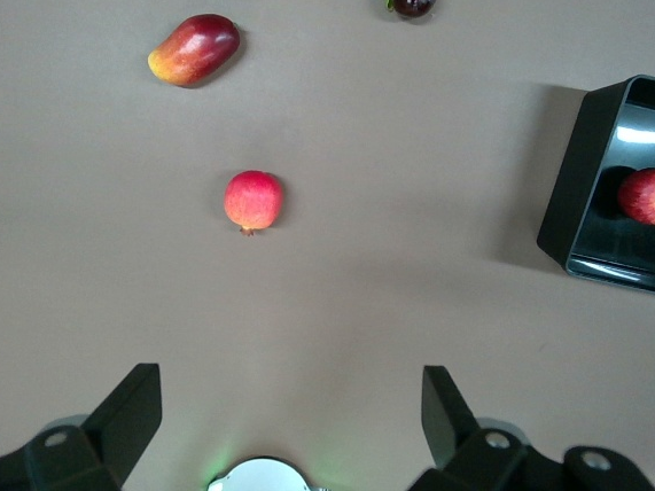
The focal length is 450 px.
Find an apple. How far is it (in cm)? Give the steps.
Location: (650, 196)
Edges: (649, 169), (649, 225)
Size in pixels = 225 − 169 = 56 px
True size ≈ 7.2 cm
Depth = focal length × true size ÷ size in pixels = 450 × 7.2 ÷ 56 = 57.9 cm
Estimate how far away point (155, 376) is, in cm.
14.7
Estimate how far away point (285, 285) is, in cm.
66.2
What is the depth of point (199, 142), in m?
0.62
